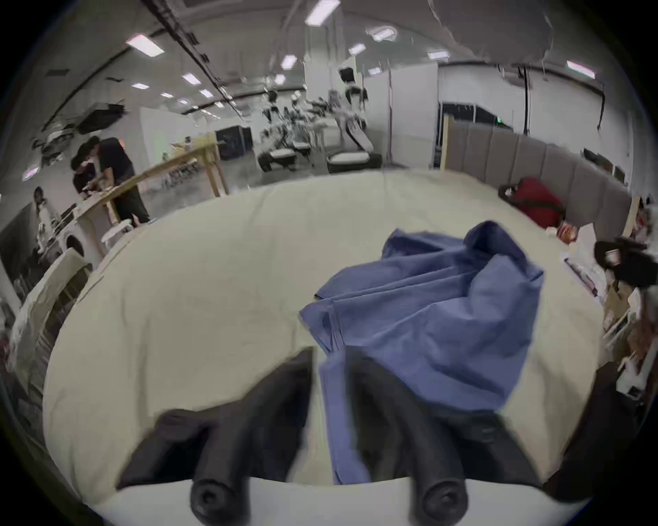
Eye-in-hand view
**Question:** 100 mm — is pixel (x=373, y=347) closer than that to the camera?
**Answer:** No

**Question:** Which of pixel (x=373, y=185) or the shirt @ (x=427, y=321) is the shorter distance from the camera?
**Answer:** Looks like the shirt @ (x=427, y=321).

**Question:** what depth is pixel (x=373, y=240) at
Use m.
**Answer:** 0.405 m.

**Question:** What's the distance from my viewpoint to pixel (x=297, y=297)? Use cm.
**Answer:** Estimated at 29.0 cm.

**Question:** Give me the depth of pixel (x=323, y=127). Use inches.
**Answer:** 123.6 in from the camera.

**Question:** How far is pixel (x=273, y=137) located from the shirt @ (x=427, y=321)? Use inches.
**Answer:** Around 151.5 in, point to point.

